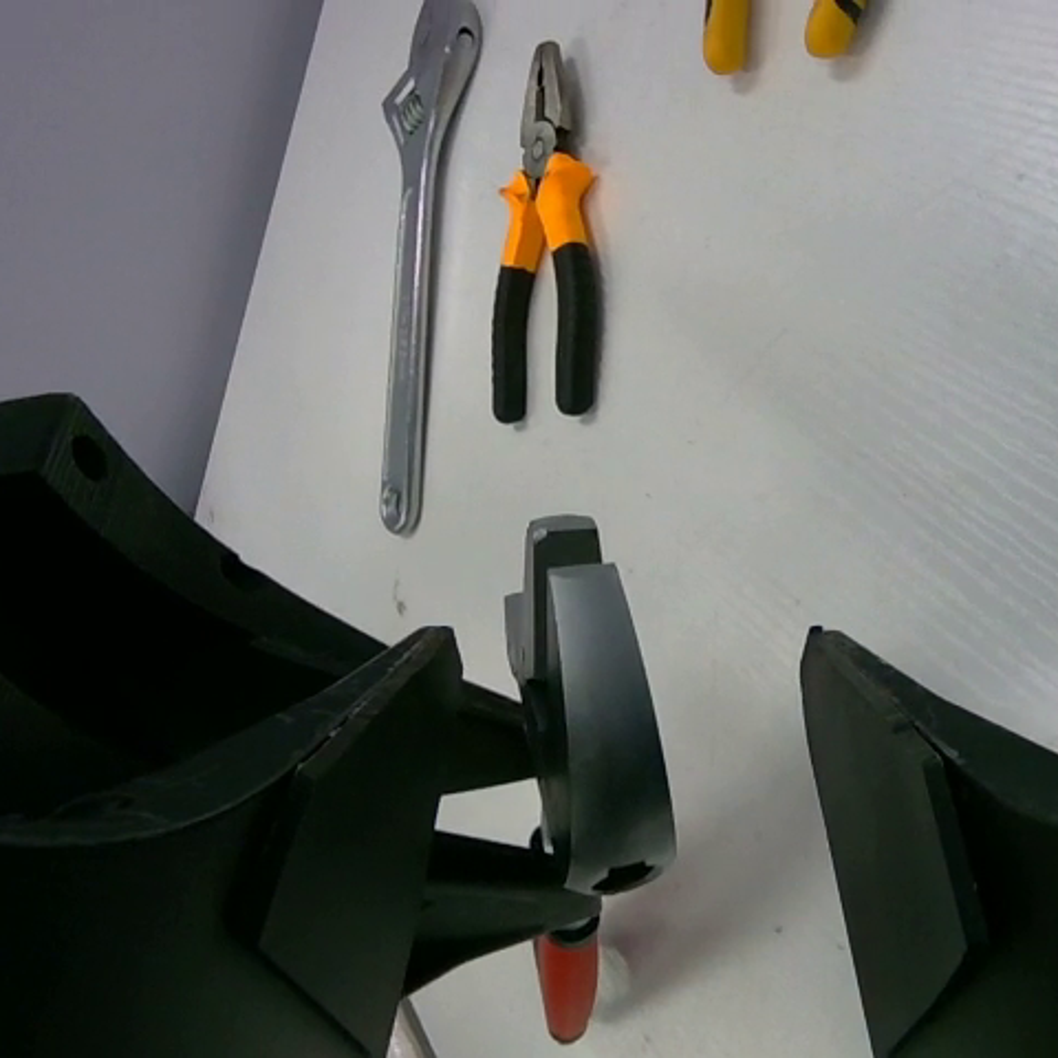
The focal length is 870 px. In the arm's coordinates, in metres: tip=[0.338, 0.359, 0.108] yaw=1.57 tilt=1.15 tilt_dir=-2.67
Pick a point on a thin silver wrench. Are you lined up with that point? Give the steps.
Thin silver wrench: at (419, 109)
Where the gripper would land, going straight down: (915, 634)
Gap right in the image ~ -0.223 m
Gap up in the image ~ 0.233 m
Image right, in the arm's axes = (cos(yaw), sin(yaw)) = (cos(1.57), sin(1.57)) = (0.001, 1.000)
Image up, in the arm's axes = (-sin(yaw), cos(yaw)) = (-1.000, 0.001)
Move = gap right * image right + gap up * image up = -0.223 * (0.001, 1.000) + 0.233 * (-1.000, 0.001) = (-0.233, -0.223) m
Goal = tip + move = (0.338, 0.359) + (-0.233, -0.223) = (0.105, 0.136) m
Distance to move = sqrt((-0.233)**2 + (-0.223)**2) = 0.323 m
Lined up (within 0.02 m)? 0.323 >= 0.02, so no
